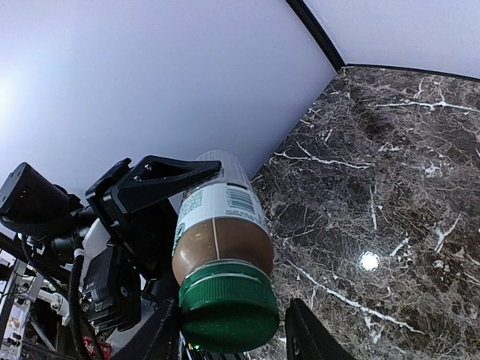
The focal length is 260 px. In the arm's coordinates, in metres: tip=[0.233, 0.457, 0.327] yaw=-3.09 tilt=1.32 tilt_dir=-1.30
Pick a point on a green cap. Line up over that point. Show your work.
Green cap: pixel (227, 299)
Spot straight below the gripper: (233, 311)
Gap right in the image ≈ 0.009 m (measured parallel to the ground, though from here the point appears left of the landing spot)
Gap up in the image ≈ 0.000 m
Image right, in the arm's axes = (cos(yaw), sin(yaw)) = (cos(-3.09), sin(-3.09)) = (-0.999, -0.052)
Image up, in the arm's axes = (-sin(yaw), cos(yaw)) = (0.052, -0.999)
Move = gap right * image right + gap up * image up = 0.009 * (-0.999, -0.052) + 0.000 * (0.052, -0.999) = (-0.009, 0.000) m
New position = tip + move = (0.233, 0.457) + (-0.009, 0.000) = (0.224, 0.457) m
Distance to move = sqrt((-0.009)^2 + 0.000^2) = 0.009 m
Lined up before the move (within 0.02 m)? 0.009 < 0.02, so yes
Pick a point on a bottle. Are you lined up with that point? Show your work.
Bottle: pixel (222, 262)
Spot straight below the gripper: (233, 311)
Gap right in the image ≈ 0.002 m
Gap up in the image ≈ 0.019 m
Image right, in the arm's axes = (cos(yaw), sin(yaw)) = (cos(-3.09), sin(-3.09)) = (-0.999, -0.052)
Image up, in the arm's axes = (-sin(yaw), cos(yaw)) = (0.052, -0.999)
Move = gap right * image right + gap up * image up = 0.002 * (-0.999, -0.052) + 0.019 * (0.052, -0.999) = (-0.001, -0.019) m
New position = tip + move = (0.233, 0.457) + (-0.001, -0.019) = (0.232, 0.438) m
Distance to move = sqrt((-0.001)^2 + (-0.019)^2) = 0.019 m
Lined up (within 0.02 m)? 0.019 < 0.02, so yes
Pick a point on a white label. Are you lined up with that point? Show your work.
White label: pixel (222, 200)
Spot straight below the gripper: (233, 311)
Gap right in the image ≈ -0.007 m
Gap up in the image ≈ 0.062 m
Image right, in the arm's axes = (cos(yaw), sin(yaw)) = (cos(-3.09), sin(-3.09)) = (-0.999, -0.052)
Image up, in the arm's axes = (-sin(yaw), cos(yaw)) = (0.052, -0.999)
Move = gap right * image right + gap up * image up = -0.007 * (-0.999, -0.052) + 0.062 * (0.052, -0.999) = (0.010, -0.062) m
New position = tip + move = (0.233, 0.457) + (0.010, -0.062) = (0.243, 0.395) m
Distance to move = sqrt(0.010^2 + (-0.062)^2) = 0.063 m
Lined up (within 0.02 m)? 0.063 >= 0.02, so no
